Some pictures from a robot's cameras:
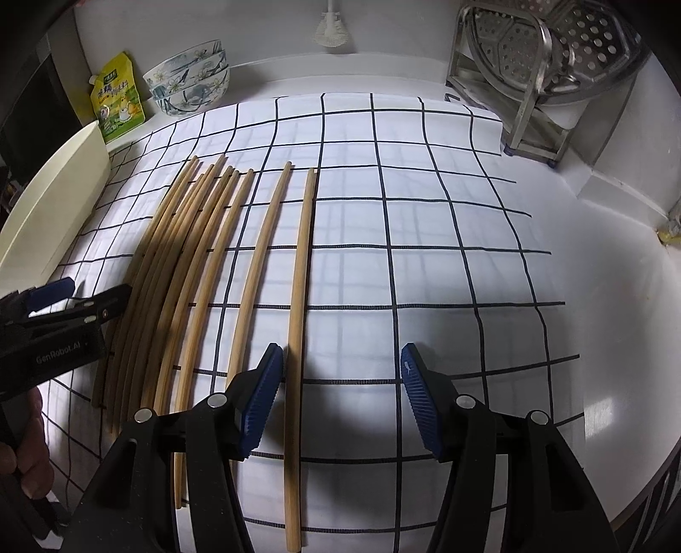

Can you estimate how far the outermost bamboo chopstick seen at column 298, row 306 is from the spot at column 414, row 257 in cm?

7.2cm

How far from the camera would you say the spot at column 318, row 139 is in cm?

20.8cm

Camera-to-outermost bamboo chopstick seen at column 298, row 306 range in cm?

13.6cm

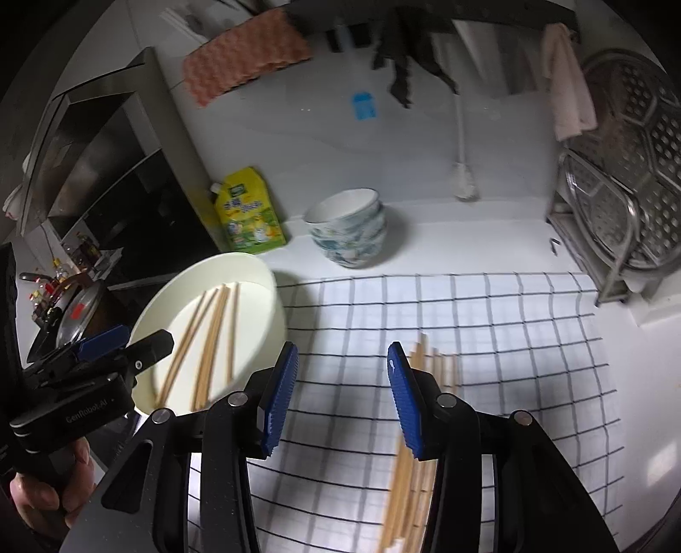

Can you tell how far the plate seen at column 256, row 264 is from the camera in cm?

37.8cm

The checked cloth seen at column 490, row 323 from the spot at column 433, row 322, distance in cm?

7.6cm

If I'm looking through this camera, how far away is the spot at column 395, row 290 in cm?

35.1cm

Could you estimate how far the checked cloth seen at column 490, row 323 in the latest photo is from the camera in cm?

29.2cm

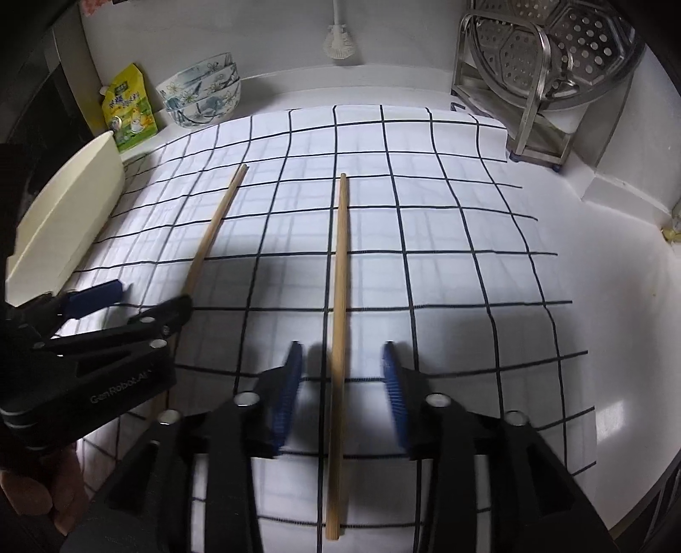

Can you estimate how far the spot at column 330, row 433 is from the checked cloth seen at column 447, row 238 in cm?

13.7cm

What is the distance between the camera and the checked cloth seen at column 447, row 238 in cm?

16.2cm

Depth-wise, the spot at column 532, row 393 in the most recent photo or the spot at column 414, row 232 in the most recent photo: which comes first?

the spot at column 532, row 393 in the most recent photo

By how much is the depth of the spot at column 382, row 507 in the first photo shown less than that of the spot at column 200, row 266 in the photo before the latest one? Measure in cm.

32.6cm

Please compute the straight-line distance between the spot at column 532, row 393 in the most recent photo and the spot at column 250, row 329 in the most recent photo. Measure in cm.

16.5cm

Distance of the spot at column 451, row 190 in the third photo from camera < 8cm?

no

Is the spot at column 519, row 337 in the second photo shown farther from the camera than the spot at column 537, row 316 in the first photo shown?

yes

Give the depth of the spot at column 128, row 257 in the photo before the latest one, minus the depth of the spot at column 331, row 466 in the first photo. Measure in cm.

45.6cm

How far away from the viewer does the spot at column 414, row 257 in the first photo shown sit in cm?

14.9cm

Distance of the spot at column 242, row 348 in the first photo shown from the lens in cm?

12.7cm

